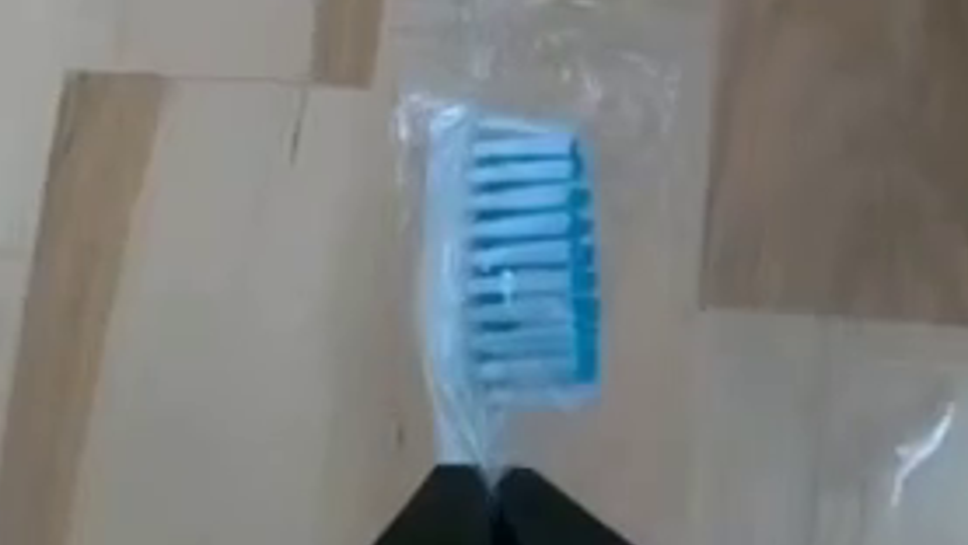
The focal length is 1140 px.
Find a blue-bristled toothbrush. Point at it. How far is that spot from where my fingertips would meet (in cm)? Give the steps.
Where the fingertips would meet: pixel (488, 511), depth ~ 10.9 cm
Blue-bristled toothbrush: pixel (511, 274), depth ~ 13.9 cm
Forward = object depth - fingertip depth = 13.9 - 10.9 = 3.0 cm
Right of the fingertips ~ 0.6 cm
Down from the fingertips ~ -2.4 cm
Straight-line distance = sqrt(forward**2 + right**2 + down**2) = sqrt(3.0**2 + 0.6**2 + (-2.4)**2) = 3.9 cm
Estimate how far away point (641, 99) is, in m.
0.14
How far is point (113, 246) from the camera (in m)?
0.15
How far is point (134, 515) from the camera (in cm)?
14.4
